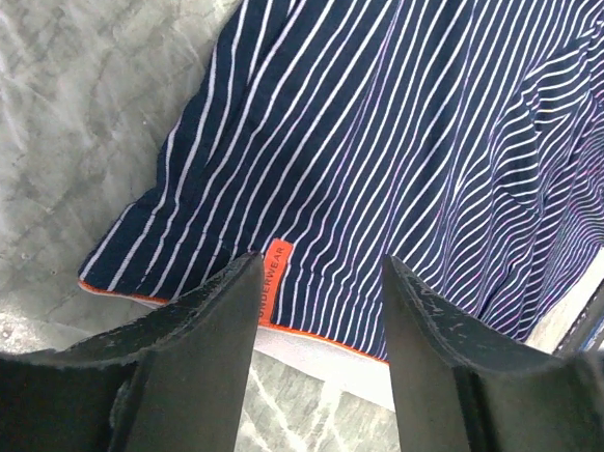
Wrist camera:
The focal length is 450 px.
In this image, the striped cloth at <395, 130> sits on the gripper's right.
